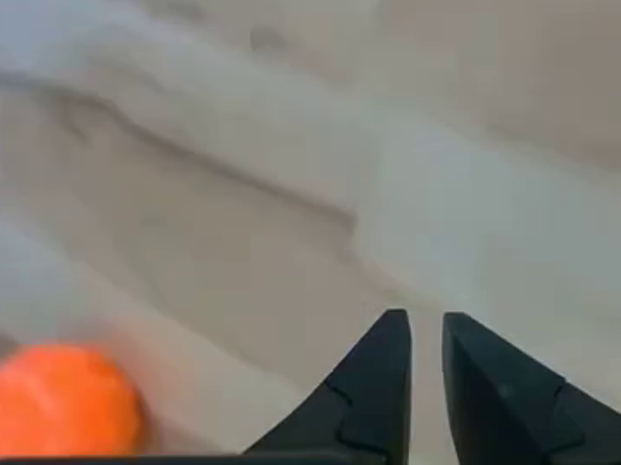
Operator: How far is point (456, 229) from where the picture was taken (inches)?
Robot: 5.7 inches
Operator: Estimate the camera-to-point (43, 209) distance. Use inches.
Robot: 8.7 inches
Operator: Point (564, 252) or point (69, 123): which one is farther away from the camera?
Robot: Point (69, 123)
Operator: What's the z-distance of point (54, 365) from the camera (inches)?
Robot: 7.5 inches
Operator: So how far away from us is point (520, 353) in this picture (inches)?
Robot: 3.2 inches
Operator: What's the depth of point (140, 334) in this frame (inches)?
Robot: 8.1 inches
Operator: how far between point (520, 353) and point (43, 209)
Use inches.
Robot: 7.6 inches
